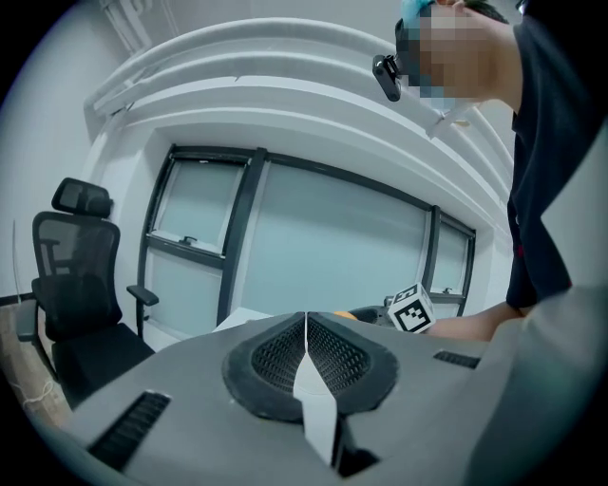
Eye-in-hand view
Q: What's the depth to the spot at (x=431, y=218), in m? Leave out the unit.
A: 1.19
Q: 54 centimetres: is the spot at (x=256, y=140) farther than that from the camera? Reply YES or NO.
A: YES
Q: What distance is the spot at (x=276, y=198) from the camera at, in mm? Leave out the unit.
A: 1110
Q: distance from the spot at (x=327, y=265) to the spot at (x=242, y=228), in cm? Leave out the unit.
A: 71
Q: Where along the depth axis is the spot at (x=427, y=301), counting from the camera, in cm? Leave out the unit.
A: 21
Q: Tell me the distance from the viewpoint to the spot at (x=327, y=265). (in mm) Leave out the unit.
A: 1126
